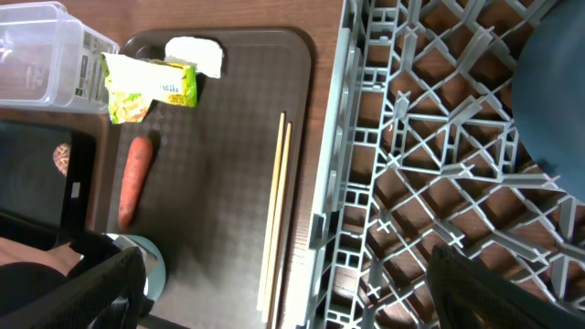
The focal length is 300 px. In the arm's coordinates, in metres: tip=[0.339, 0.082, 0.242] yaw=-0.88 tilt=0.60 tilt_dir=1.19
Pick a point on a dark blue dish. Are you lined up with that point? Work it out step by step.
Dark blue dish: pixel (553, 91)
Going straight down, the gripper lands at: (359, 213)
Error right in the picture ≈ 0.145 m
Error up in the picture ≈ 0.097 m
Picture right, in the arm's axes = (cos(yaw), sin(yaw)) = (cos(-0.88), sin(-0.88)) = (0.637, -0.771)
Picture up, in the arm's axes = (-sin(yaw), cos(yaw)) = (0.771, 0.637)
Move = error right × picture right + error up × picture up = 0.145 × (0.637, -0.771) + 0.097 × (0.771, 0.637) = (0.167, -0.050) m
New position = tip + move = (0.339, 0.082) + (0.167, -0.050) = (0.506, 0.032) m
Length of the move = √(0.167² + (-0.050)²) = 0.174 m
Lined up (within 0.02 m)? 0.174 ≥ 0.02, so no
